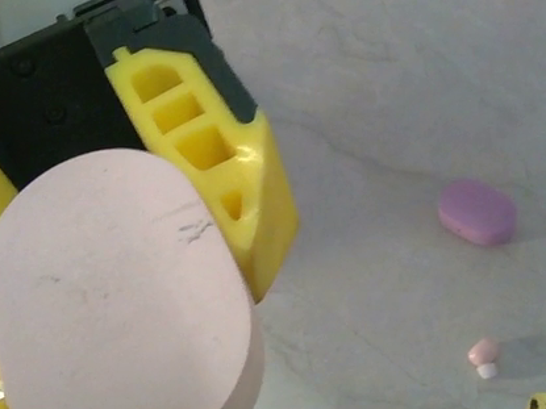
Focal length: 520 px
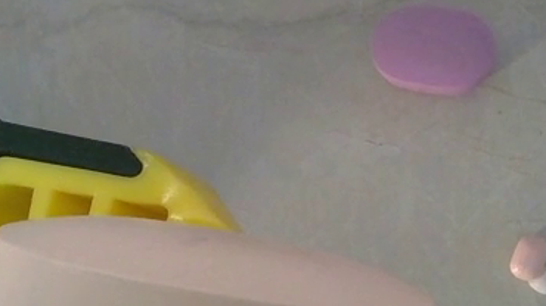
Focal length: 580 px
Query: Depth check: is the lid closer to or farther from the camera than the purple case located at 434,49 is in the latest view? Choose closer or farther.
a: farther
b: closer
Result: b: closer
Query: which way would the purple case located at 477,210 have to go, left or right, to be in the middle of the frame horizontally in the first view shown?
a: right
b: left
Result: b: left
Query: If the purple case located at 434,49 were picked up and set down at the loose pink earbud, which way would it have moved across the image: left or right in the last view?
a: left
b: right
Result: b: right
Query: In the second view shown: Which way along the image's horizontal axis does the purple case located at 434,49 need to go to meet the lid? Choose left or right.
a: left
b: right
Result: a: left
